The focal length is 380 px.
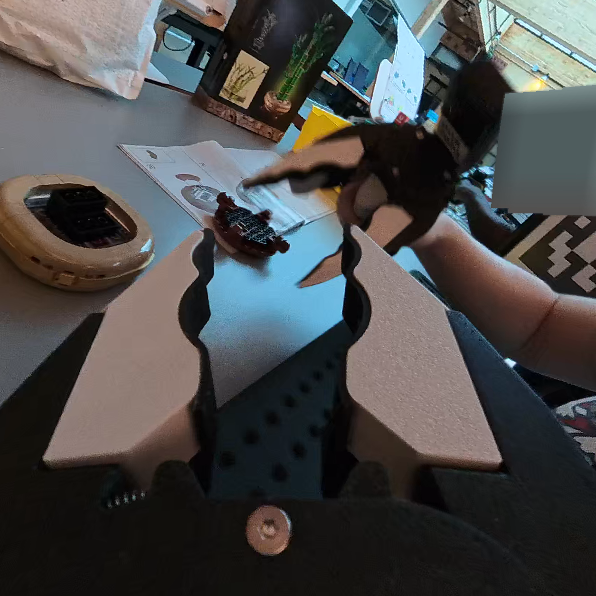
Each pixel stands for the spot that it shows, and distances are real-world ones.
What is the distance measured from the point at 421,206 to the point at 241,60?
505 millimetres

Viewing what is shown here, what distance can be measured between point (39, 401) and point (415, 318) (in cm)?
8.0

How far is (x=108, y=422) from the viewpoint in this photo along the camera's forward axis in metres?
0.07

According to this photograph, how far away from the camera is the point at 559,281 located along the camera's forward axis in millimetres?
755

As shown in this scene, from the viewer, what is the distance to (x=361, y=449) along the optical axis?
0.248ft

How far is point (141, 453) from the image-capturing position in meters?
0.07

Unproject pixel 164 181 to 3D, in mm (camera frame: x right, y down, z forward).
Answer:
(-144, -127, 395)

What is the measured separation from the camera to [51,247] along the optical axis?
21.2 cm

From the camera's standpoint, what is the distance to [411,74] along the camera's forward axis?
1634 mm

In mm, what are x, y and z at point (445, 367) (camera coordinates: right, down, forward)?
(30, 13, 81)

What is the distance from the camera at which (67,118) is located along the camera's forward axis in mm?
368

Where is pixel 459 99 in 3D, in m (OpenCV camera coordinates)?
(0.106, -0.131, 0.245)

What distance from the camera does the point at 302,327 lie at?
0.36m

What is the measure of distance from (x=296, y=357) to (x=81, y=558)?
246mm

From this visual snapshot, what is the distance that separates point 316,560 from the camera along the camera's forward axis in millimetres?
51
